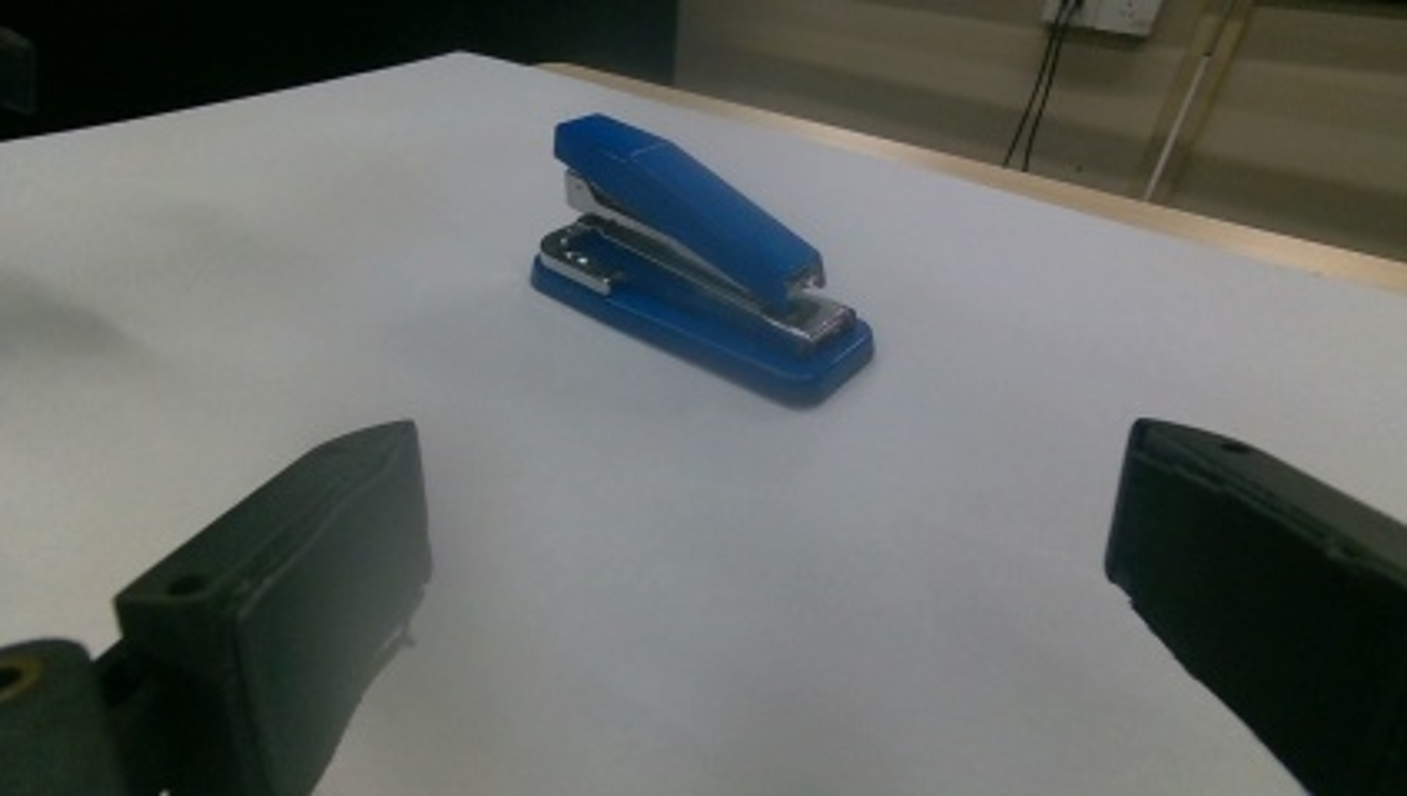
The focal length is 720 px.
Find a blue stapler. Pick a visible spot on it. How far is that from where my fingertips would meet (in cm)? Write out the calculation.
Where the fingertips would meet: pixel (759, 439), depth ≈ 11.2 cm
Blue stapler: pixel (675, 263), depth ≈ 25.5 cm
Forward = object depth - fingertip depth = 25.5 - 11.2 = 14.3 cm
Right of the fingertips ≈ -1.8 cm
Down from the fingertips ≈ -5.3 cm
Straight-line distance = √(forward² + right² + down²) = √(14.3² + (-1.8)² + (-5.3)²) = 15.4 cm
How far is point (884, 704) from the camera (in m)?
0.150
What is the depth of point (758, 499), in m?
0.196
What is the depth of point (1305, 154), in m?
1.146
